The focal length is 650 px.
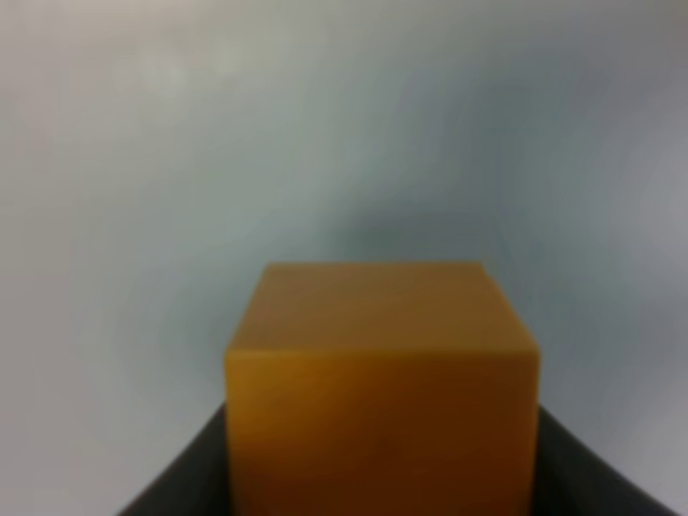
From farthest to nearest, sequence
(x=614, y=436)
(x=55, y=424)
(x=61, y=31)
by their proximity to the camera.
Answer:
(x=55, y=424) > (x=61, y=31) > (x=614, y=436)

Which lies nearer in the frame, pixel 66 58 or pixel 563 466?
pixel 563 466

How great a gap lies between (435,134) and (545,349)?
0.255 feet

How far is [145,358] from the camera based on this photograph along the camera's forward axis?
0.619ft

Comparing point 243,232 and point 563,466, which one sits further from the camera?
point 243,232

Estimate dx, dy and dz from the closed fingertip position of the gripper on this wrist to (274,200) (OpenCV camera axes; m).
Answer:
(-0.022, -0.046, 0.057)

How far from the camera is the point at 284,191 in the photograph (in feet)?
0.58

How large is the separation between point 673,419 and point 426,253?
0.11 meters

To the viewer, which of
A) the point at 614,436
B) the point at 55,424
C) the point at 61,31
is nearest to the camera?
the point at 614,436

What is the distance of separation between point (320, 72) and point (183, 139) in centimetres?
3.9

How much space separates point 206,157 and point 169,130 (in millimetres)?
11

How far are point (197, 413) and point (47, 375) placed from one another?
0.04 m

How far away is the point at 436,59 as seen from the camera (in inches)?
6.67

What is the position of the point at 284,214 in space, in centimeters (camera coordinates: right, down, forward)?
(-1.7, -1.2, 17.9)

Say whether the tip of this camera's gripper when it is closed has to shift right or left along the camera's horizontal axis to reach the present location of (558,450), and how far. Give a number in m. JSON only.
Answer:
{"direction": "right", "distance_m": 0.033}

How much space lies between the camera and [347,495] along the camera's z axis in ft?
0.34

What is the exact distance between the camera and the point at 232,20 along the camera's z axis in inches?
6.31

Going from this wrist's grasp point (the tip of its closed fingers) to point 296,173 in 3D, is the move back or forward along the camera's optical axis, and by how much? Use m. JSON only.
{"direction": "forward", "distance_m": 0.055}

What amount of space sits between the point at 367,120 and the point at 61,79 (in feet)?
0.25

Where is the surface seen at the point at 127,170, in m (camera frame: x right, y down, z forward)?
(-0.056, -0.023, 0.169)

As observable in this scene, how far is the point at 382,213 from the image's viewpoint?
18.2 cm

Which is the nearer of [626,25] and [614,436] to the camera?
[614,436]

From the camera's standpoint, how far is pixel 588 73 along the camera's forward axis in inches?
6.91

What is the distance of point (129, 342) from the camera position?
18.6 centimetres

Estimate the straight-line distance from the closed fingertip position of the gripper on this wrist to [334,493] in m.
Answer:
0.02

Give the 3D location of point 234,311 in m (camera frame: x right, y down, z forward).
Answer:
(-0.032, 0.015, 0.187)

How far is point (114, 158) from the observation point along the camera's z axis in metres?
0.17
